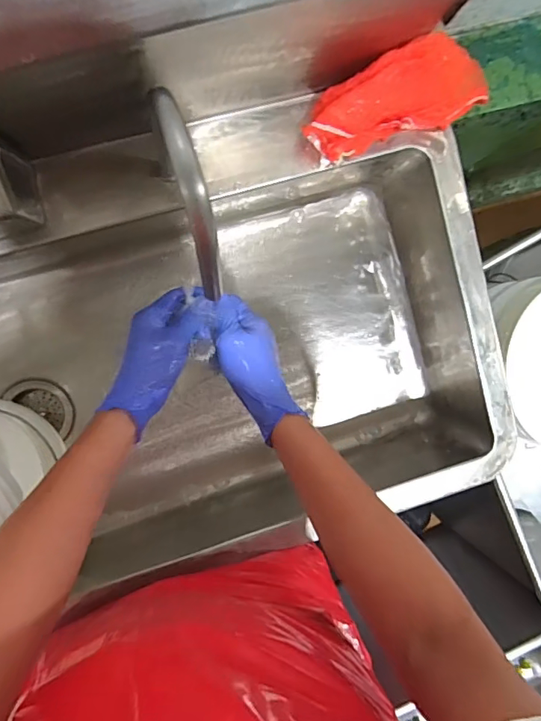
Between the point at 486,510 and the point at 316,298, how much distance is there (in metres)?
0.794

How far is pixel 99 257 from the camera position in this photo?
732 millimetres

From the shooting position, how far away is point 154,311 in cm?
50.9

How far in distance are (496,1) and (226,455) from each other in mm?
809

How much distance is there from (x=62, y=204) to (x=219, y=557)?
473 mm

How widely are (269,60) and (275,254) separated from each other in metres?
0.352

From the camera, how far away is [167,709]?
277 mm

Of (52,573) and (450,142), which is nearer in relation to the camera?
(52,573)

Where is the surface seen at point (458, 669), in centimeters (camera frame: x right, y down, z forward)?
(14.2, 23.4, 35.6)

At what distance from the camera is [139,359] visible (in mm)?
486

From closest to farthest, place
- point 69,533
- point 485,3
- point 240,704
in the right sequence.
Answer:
point 240,704 → point 69,533 → point 485,3

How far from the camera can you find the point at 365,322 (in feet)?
2.670

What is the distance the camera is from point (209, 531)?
79.6 cm

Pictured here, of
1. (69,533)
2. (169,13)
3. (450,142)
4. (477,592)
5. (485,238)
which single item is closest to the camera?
(169,13)

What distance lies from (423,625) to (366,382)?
1.581ft

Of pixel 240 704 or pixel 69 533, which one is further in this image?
pixel 69 533

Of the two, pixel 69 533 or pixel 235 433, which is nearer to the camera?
pixel 69 533

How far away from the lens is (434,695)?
36.0 centimetres

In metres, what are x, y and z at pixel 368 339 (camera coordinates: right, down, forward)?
(0.168, -0.035, 0.815)

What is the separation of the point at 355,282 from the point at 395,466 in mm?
316

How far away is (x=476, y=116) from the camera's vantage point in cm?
80.9

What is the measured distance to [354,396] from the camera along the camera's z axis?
0.826 metres

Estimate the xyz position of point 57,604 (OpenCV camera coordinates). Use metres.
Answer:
(-0.166, 0.189, 0.367)
